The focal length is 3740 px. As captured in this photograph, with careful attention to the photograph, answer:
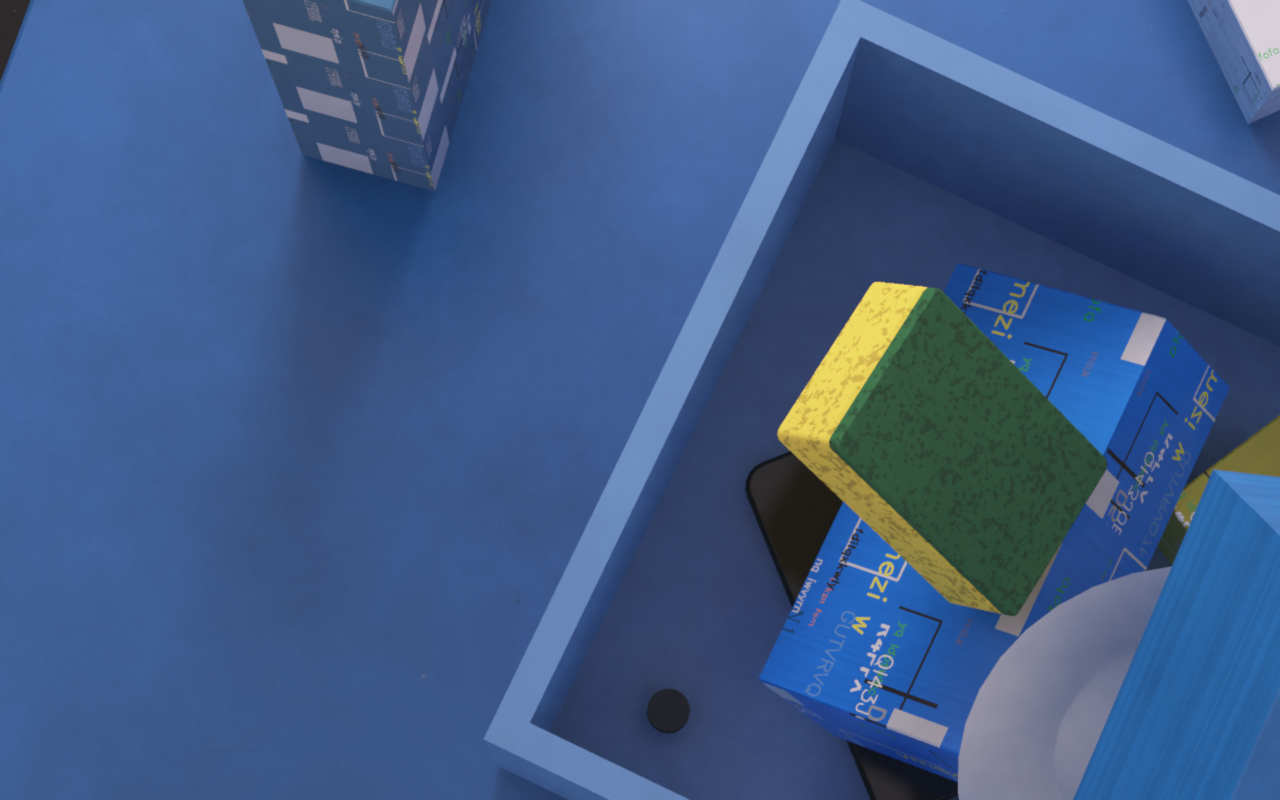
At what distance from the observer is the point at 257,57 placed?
5.022 feet

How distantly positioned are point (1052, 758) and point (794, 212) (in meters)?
0.251

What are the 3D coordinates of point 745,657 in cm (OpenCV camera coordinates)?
(4.2, 10.3, 149.1)

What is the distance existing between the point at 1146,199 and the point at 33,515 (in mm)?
461

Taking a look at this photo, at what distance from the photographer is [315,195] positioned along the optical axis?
4.994 feet

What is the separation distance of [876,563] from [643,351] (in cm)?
15.7

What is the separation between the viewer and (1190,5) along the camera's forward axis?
153.4cm

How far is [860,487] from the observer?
1314 mm

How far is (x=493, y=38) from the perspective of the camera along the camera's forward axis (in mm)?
1533

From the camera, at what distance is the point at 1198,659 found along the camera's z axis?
1239mm

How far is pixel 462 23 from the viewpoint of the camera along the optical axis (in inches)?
57.19

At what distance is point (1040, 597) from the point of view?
1.370 meters

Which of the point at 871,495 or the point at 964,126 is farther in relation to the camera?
the point at 964,126

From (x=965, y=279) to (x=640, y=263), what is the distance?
0.146 meters

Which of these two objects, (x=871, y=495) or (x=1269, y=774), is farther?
(x=871, y=495)

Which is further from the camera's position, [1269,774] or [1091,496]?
[1091,496]

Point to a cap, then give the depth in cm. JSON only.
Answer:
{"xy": [668, 710], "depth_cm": 147.4}

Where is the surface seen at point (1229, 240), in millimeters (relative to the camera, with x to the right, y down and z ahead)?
(219, -59, 1392)
